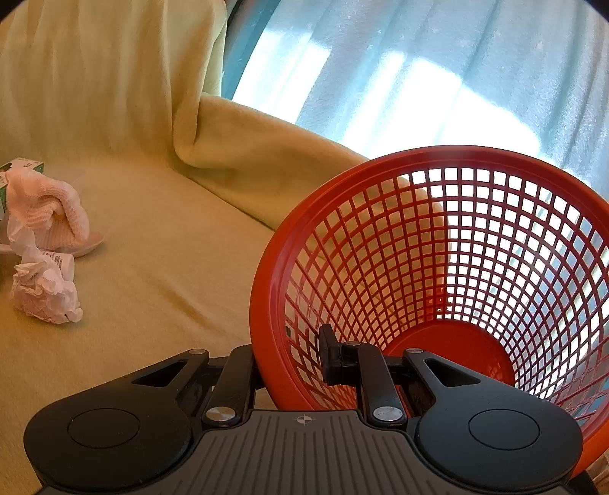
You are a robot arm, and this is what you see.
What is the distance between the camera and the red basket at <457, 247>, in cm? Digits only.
19.0
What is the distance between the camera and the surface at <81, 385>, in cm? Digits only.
13.2
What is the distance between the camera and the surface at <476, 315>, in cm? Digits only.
20.2
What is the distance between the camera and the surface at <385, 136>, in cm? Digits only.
55.3
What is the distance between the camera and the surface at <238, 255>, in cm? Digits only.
37.0
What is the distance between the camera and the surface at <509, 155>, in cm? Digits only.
13.5
